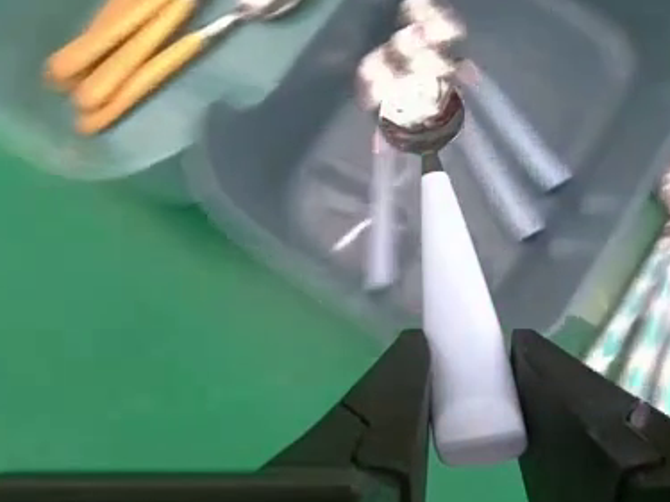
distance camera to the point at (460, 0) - 15.0 in.
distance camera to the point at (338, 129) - 14.8 in.
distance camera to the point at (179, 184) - 12.6 in.
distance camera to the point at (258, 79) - 15.3 in.
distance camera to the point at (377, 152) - 14.6 in.
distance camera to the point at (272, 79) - 12.2 in.
